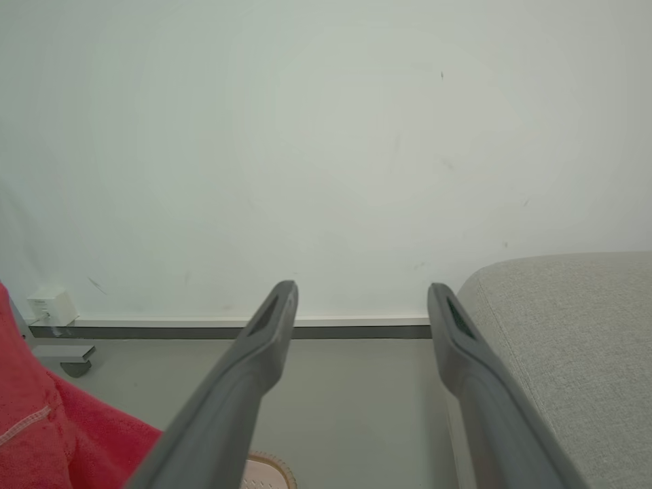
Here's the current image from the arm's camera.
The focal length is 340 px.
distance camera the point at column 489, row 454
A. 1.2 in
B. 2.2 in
B.
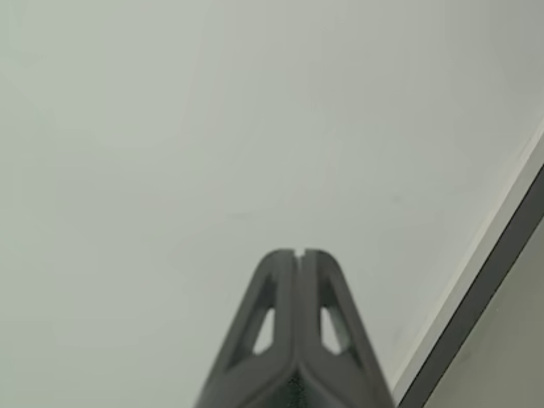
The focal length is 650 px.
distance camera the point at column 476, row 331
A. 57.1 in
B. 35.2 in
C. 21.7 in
B.
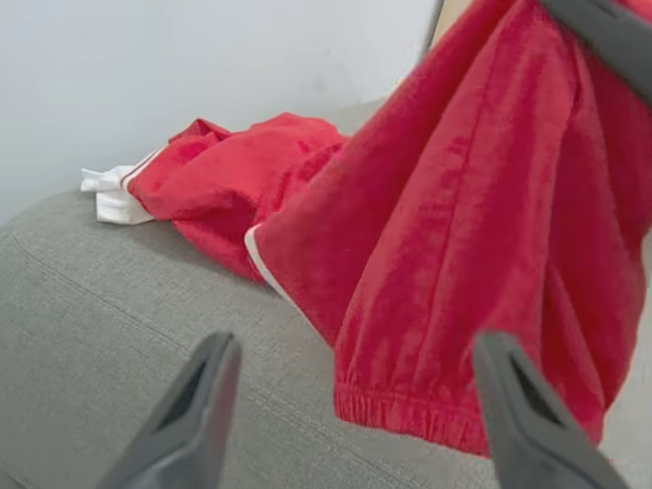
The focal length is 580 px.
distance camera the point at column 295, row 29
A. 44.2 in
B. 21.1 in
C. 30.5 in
A.
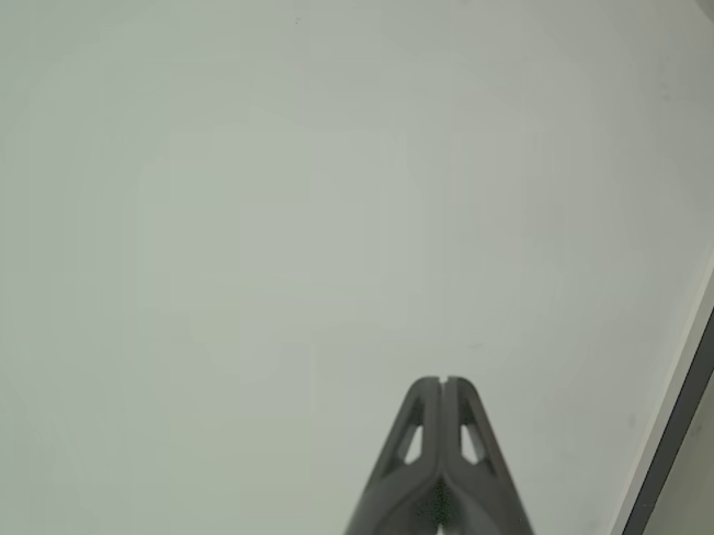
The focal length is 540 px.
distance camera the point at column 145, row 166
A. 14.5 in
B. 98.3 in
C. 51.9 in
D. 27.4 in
D.
